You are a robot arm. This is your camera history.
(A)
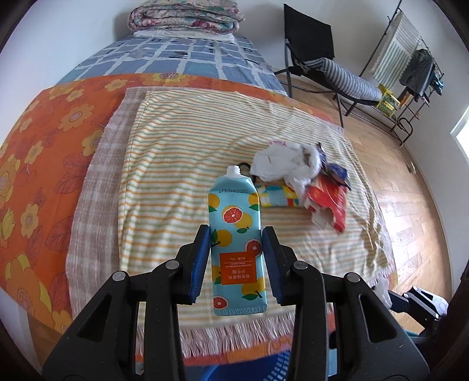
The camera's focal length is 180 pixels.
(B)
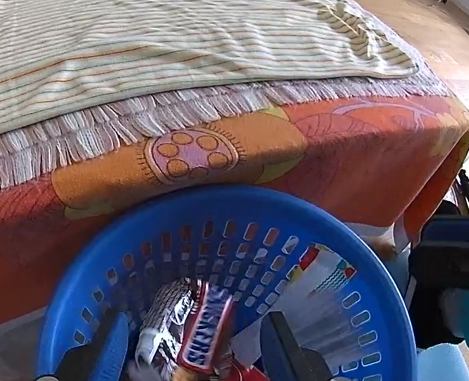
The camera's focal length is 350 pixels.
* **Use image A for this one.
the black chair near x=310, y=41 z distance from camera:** 104.1 cm.
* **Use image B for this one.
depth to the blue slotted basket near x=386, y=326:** 22.7 cm.
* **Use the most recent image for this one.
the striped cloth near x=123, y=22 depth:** 25.9 cm.
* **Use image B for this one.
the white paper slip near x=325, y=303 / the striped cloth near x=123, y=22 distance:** 28.8 cm.
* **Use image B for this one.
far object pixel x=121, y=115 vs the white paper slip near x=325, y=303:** The white paper slip near x=325, y=303.
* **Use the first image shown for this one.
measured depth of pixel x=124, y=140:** 26.6 cm.
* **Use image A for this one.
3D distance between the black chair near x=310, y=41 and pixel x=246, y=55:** 78.4 cm.
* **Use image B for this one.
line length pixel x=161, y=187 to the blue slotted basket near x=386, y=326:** 18.9 cm.
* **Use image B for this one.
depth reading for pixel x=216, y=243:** 29.4 cm.
